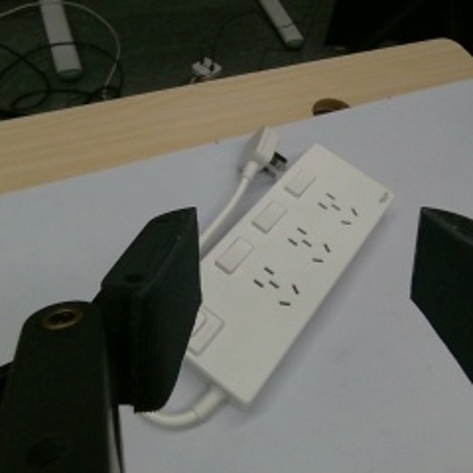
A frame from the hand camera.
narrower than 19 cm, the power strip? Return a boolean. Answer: true
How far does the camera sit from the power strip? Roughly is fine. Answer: 32 cm
